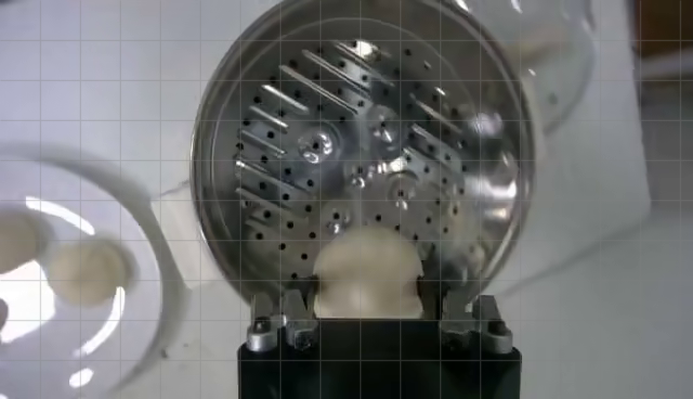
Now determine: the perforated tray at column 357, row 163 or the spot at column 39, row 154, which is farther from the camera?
the spot at column 39, row 154
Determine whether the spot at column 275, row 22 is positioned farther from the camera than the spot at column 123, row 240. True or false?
false
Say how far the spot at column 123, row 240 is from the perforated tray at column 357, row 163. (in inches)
~12.2 inches
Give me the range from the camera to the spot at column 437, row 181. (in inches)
~14.9 inches
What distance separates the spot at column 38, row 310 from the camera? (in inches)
~16.9 inches
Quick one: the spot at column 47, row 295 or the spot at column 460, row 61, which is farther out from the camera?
the spot at column 47, row 295
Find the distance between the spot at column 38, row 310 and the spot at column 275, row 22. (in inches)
~17.8 inches
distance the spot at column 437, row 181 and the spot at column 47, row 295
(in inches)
~19.2 inches
